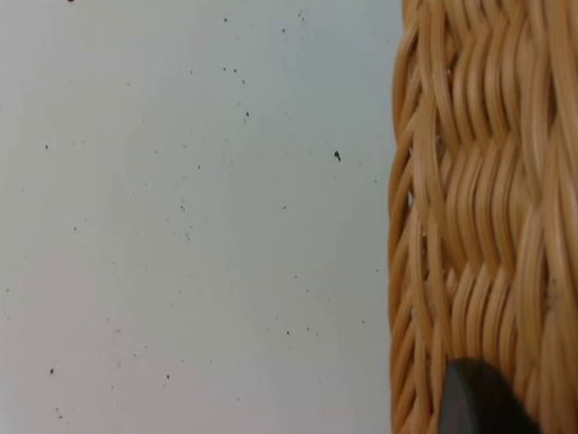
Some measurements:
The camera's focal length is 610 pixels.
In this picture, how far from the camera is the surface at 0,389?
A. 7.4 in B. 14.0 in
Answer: A.
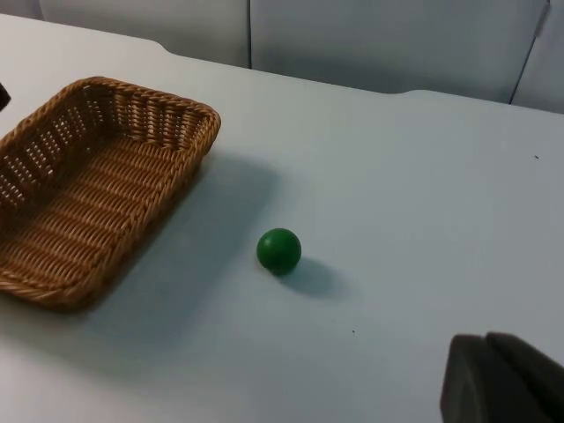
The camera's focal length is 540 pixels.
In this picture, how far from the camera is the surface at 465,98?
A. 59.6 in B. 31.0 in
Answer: B.
